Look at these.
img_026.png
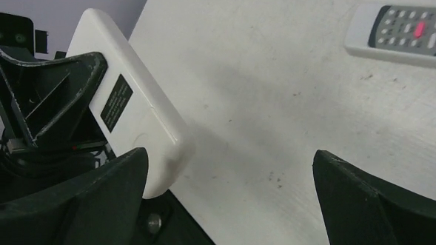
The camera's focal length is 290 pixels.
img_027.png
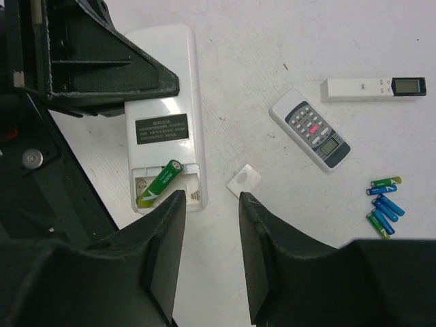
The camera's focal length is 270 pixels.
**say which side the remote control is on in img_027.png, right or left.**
right

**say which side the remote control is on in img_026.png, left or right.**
left

